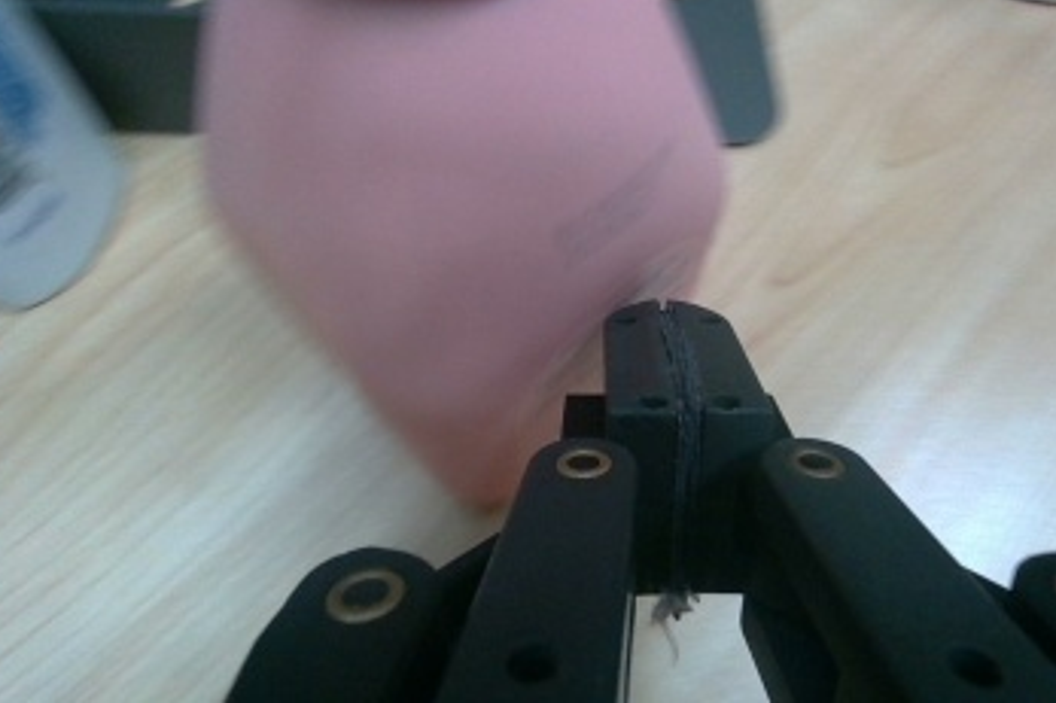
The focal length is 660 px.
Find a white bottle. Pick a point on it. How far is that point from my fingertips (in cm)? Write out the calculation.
Where the fingertips would meet: pixel (655, 382), depth ≈ 11.4 cm
White bottle: pixel (38, 165), depth ≈ 15.0 cm
Forward = object depth - fingertip depth = 15.0 - 11.4 = 3.6 cm
Right of the fingertips ≈ -13.8 cm
Down from the fingertips ≈ -4.7 cm
Total distance = sqrt(forward^2 + right^2 + down^2) = sqrt(3.6^2 + (-13.8)^2 + (-4.7)^2) = 15.0 cm
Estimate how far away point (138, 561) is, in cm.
14.0
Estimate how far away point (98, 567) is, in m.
0.139
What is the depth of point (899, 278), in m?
0.184
